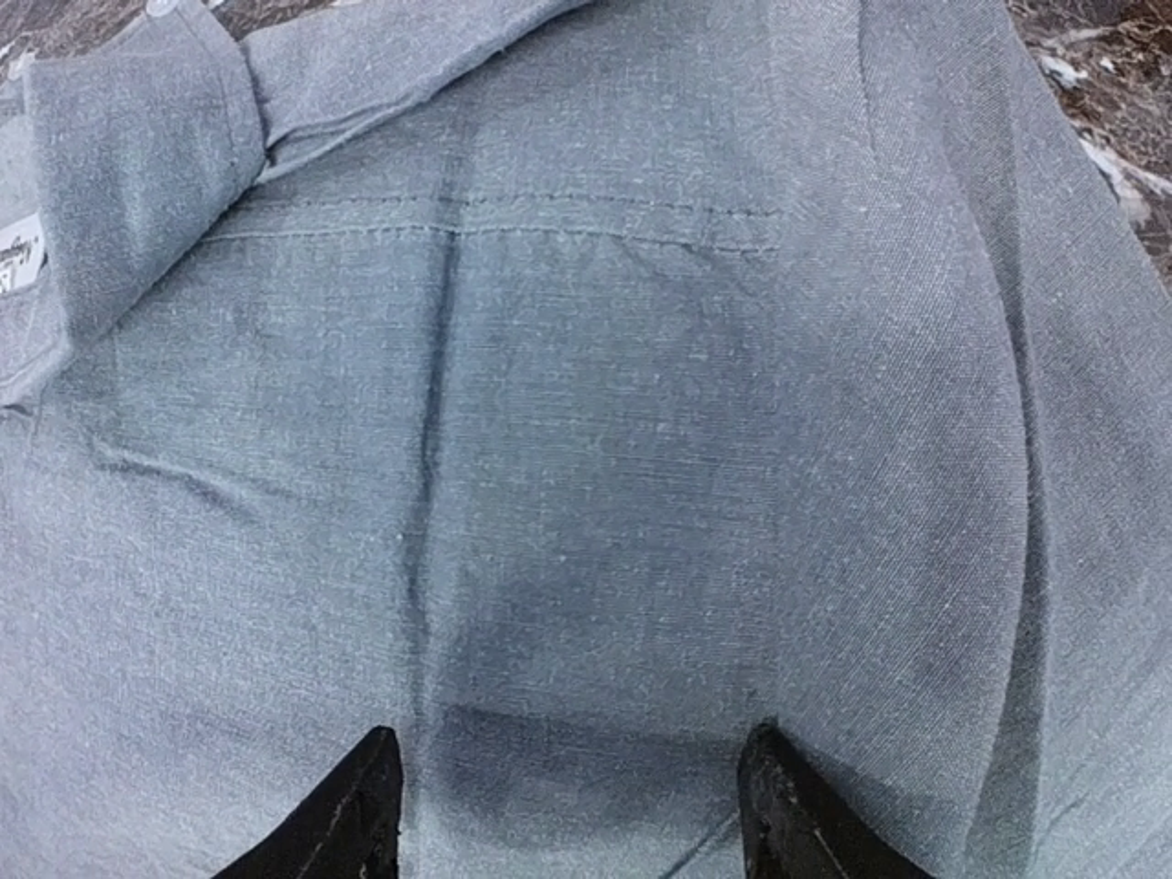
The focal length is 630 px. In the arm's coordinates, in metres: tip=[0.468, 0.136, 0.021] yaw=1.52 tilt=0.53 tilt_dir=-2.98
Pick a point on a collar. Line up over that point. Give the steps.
Collar: at (129, 147)
Where the gripper would land: (575, 744)
Gap right in the image ≈ -0.082 m
Gap up in the image ≈ 0.108 m
Image right, in the arm's axes = (cos(yaw), sin(yaw)) = (cos(1.52), sin(1.52)) = (0.051, 0.999)
Image up, in the arm's axes = (-sin(yaw), cos(yaw)) = (-0.999, 0.051)
Move = gap right × image right + gap up × image up = -0.082 × (0.051, 0.999) + 0.108 × (-0.999, 0.051) = (-0.112, -0.076) m
Goal = tip + move = (0.468, 0.136) + (-0.112, -0.076) = (0.356, 0.060) m
Distance to move = √((-0.112)² + (-0.076)²) = 0.135 m
Lined up to begin with (within 0.02 m)? 0.135 ≥ 0.02, so no
